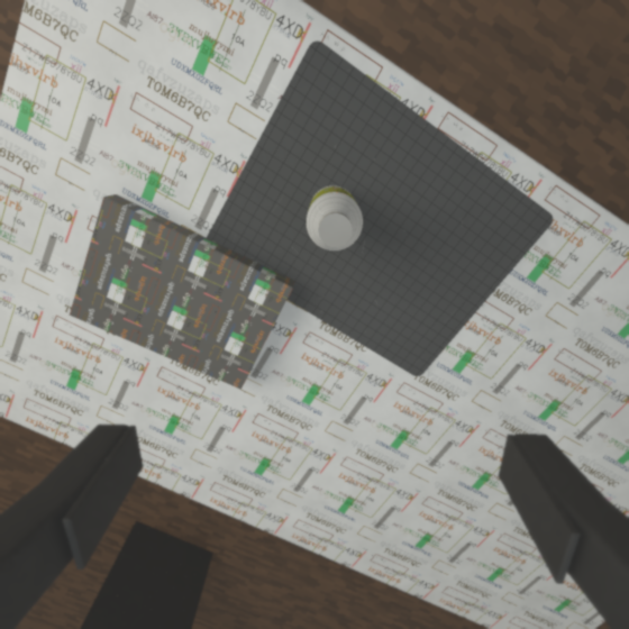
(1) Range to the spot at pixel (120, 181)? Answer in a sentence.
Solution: In camera coordinates, the spot at pixel (120, 181) has a depth of 488 millimeters.
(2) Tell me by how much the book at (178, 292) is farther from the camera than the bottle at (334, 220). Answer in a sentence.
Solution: The additional distance from the camera to the book at (178, 292), beyond the bottle at (334, 220), is 148 millimeters.
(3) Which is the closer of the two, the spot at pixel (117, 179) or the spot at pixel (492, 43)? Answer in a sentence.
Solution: Of the spot at pixel (117, 179) and the spot at pixel (492, 43), nearest the camera position is the spot at pixel (117, 179).
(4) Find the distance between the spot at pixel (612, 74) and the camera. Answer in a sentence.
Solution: The distance from the camera to the spot at pixel (612, 74) comes out to 1242 millimeters.
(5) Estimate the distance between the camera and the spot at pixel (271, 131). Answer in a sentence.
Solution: The spot at pixel (271, 131) appears at a camera distance of 462 millimeters.
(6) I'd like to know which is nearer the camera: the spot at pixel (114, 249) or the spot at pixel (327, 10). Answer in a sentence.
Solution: Between the spot at pixel (114, 249) and the spot at pixel (327, 10), the one more in the foreground is the spot at pixel (114, 249).
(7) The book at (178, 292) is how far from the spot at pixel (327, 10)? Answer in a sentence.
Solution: Measured point to point, the spot at pixel (327, 10) and the book at (178, 292) are 1136 millimeters apart.
